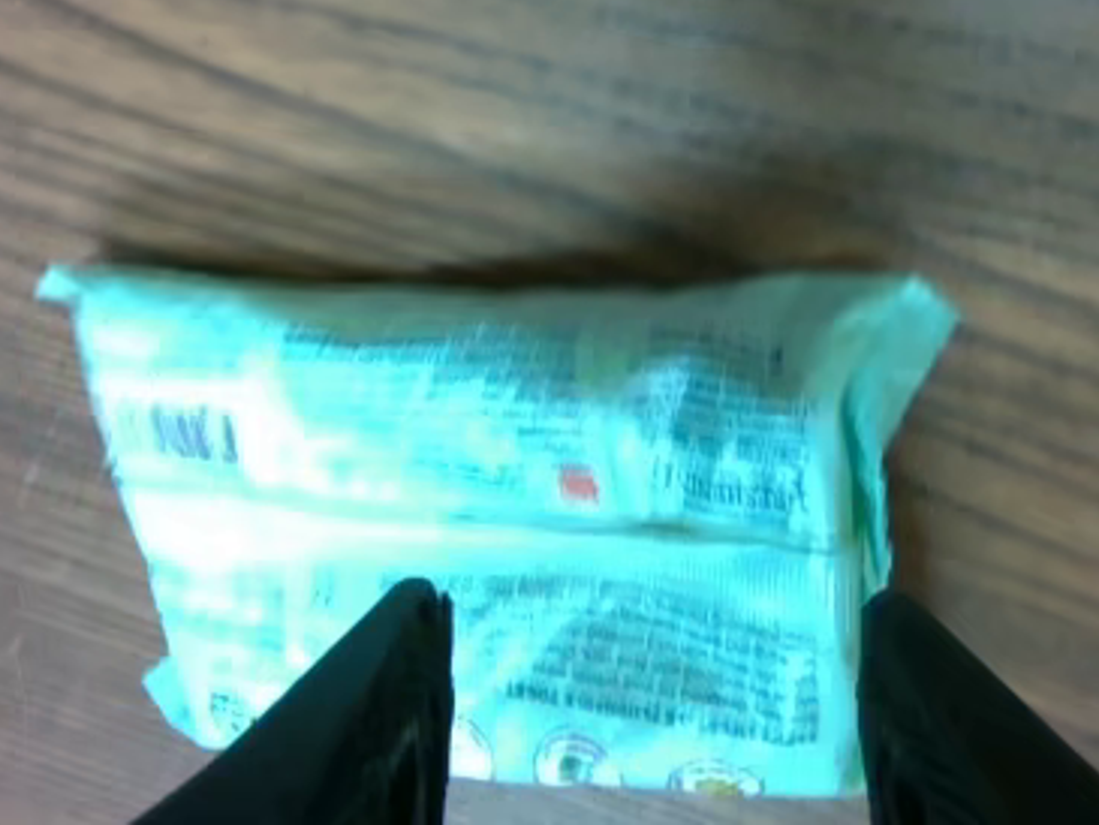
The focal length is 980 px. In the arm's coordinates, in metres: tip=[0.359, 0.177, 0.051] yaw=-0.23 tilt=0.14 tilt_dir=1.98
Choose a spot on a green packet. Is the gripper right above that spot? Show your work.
Green packet: at (591, 453)
Spot straight below the gripper: (700, 475)
Offset right in the image ~ -0.015 m
Offset up in the image ~ 0.002 m
Image right, in the arm's axes = (cos(yaw), sin(yaw)) = (cos(-0.23), sin(-0.23)) = (0.974, -0.228)
Image up, in the arm's axes = (-sin(yaw), cos(yaw)) = (0.228, 0.974)
Move = offset right * image right + offset up * image up = -0.015 * (0.974, -0.228) + 0.002 * (0.228, 0.974) = (-0.014, 0.005) m
Goal = tip + move = (0.359, 0.177) + (-0.014, 0.005) = (0.345, 0.182) m
Distance to move = sqrt((-0.014)**2 + 0.005**2) = 0.015 m
Lined up (within 0.02 m)? 0.015 < 0.02, so yes
